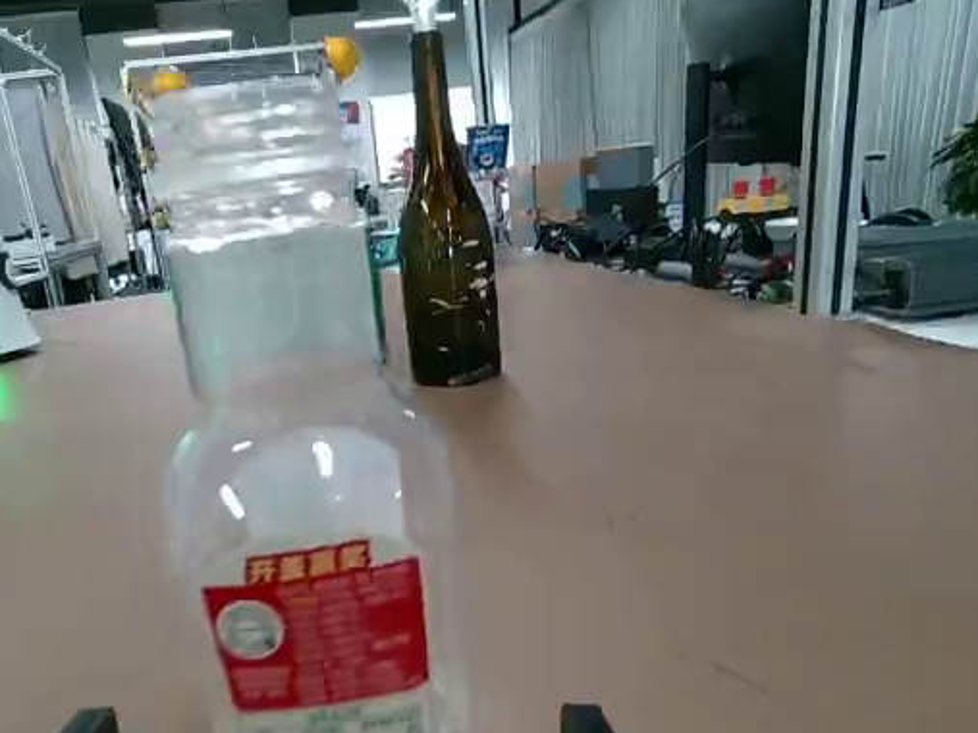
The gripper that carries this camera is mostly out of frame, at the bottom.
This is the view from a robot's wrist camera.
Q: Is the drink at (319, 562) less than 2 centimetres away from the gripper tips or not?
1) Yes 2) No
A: 2
